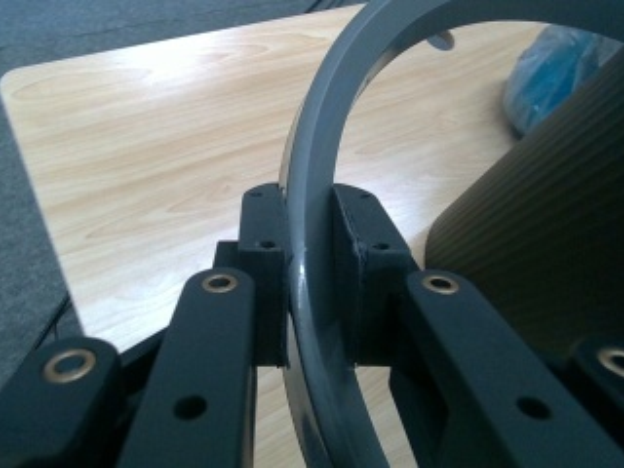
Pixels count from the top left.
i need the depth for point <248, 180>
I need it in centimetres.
43.1 cm
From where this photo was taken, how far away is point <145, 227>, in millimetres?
380 mm
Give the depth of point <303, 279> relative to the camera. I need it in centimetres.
9.0 cm
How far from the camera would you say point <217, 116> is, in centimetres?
45.1 cm
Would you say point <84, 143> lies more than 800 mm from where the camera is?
Nope
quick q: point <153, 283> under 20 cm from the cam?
Nope
